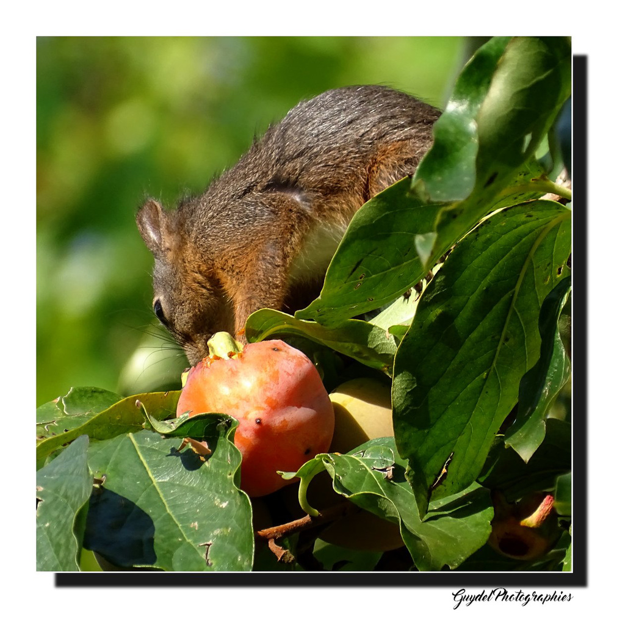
> How far into the scene is point x=422, y=216, counting from the camera?
A) 9.3 inches
B) 19.6 inches
C) 41.6 inches
D) 88.3 inches
B)
> How much distance separates the camera from the red fruit at x=265, y=409?
A) 20.4 inches
B) 13.9 inches
A)
> What's the as-the-crow-flies distance from point x=422, y=216 to the leaf with holes at x=399, y=503?
A) 21.0 inches
B) 5.0 inches
C) 10.2 inches
B)
> Compute the depth of the leaf with holes at x=399, y=503 in camera coordinates.
A) 4.4 inches
B) 2.0 inches
C) 20.6 inches
D) 9.5 inches
C)
